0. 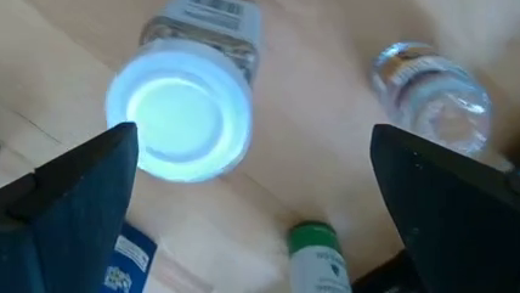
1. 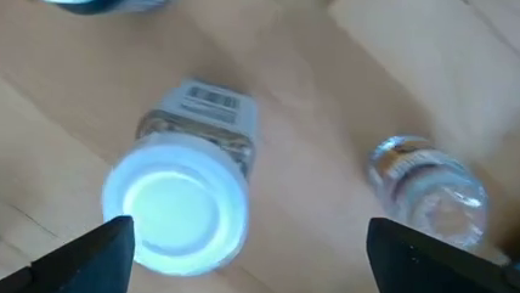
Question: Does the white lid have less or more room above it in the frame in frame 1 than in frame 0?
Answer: more

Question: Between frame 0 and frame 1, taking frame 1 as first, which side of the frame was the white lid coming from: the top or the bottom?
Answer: the bottom

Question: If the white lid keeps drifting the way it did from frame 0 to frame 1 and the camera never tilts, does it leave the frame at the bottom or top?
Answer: bottom

